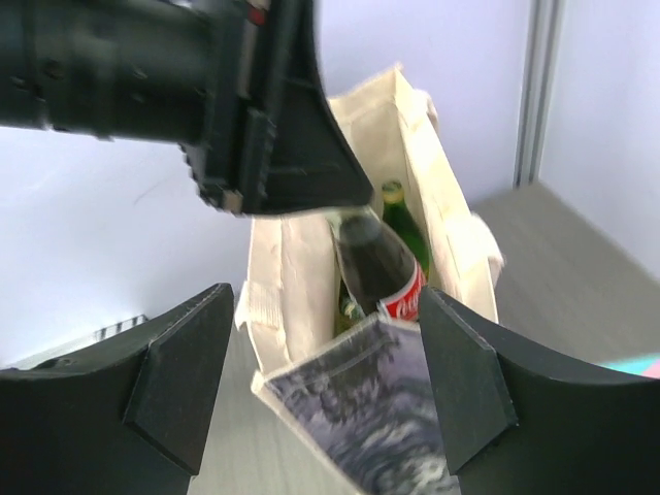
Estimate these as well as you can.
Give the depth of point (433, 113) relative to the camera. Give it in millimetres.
about 389 mm
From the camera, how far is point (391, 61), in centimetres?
about 52.9 cm
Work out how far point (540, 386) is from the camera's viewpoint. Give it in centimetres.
about 6.4 cm
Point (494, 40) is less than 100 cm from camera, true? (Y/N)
Y
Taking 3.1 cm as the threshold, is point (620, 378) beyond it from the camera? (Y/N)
Y
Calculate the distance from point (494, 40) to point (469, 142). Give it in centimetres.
about 15.2 cm
